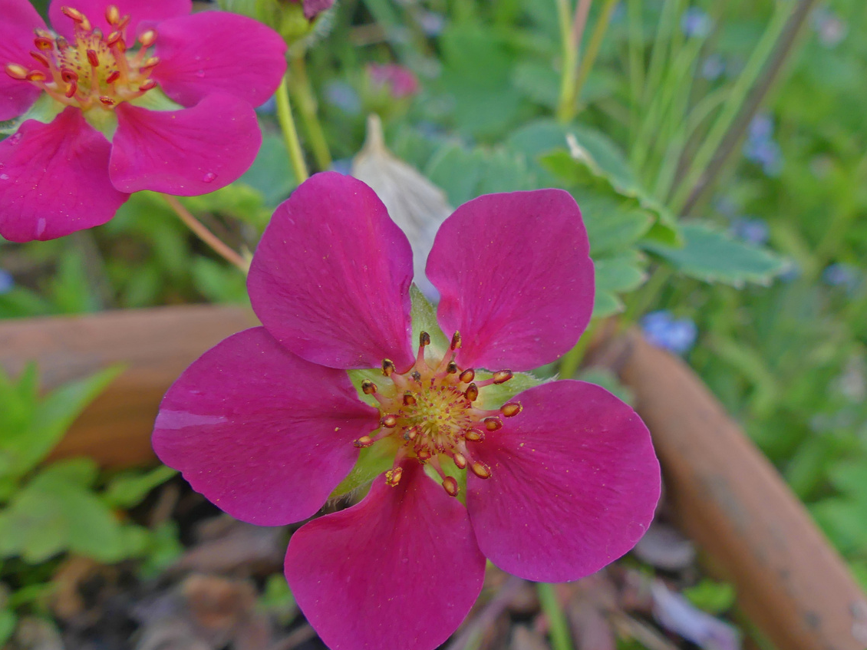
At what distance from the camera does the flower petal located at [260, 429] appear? Approx. 1.8 inches
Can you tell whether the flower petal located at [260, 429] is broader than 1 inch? No
